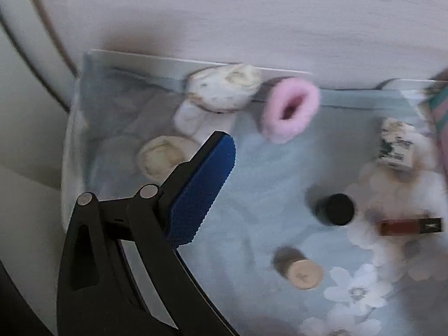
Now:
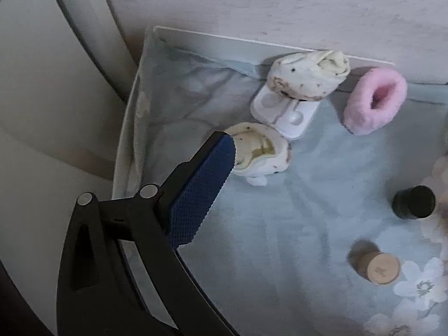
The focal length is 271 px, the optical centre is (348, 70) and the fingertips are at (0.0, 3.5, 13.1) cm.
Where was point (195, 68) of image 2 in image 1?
[125, 86]
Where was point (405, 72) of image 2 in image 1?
[319, 80]
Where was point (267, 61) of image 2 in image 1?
[186, 76]
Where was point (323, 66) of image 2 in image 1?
[232, 79]
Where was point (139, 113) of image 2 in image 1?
[79, 130]
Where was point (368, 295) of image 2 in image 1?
[298, 299]
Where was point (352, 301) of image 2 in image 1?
[282, 304]
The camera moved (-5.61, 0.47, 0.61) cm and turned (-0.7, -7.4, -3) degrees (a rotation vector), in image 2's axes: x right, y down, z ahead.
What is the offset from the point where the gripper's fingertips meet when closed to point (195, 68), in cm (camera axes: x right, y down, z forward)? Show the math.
Same point in image 1: (125, 86)
Lens distortion: too large to triangulate
Estimated depth ≈ 25.1 cm
Right of the camera ≈ -16.1 cm
Down from the camera ≈ -0.2 cm
Offset = (right, down, depth) − fingertips = (-16.1, -0.2, 25.1) − (0.0, 3.5, 13.1) = (-16.1, -3.7, 12.0) cm
If I closed now, would that point be between the fingertips? no
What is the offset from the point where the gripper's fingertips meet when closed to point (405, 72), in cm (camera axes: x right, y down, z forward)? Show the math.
Same point in image 1: (319, 80)
Lens distortion: small
Without the rotation = (319, 80) rotated by (0.7, 7.4, 3) degrees = (354, 76)
Parallax in x = 354 − 405 = -51 px
Pixels from centre = 354 − 348 = 6 px
Depth = (focal length × move right − pixels from centre × move ahead) ÷ parallax = (271 × (-5.61) − 6 × 0.61) ÷ (-51) = (-1520.31 − 3.66) ÷ (-51) = -1523.97 ÷ (-51) = 29.9 cm
Right of the camera = (x − centre x) × depth ÷ focal length = (405 − 348) × 29.9 ÷ 271 = 6.3 cm
Down from the camera = (y − centre y) × depth ÷ focal length = (72 − 70) × 29.9 ÷ 271 = 0.2 cm
Offset = (right, down, depth) − fingertips = (6.3, 0.2, 29.9) − (0.0, 3.5, 13.1) = (6.3, -3.3, 16.8) cm
If I closed now, would that point be between the fingertips? no
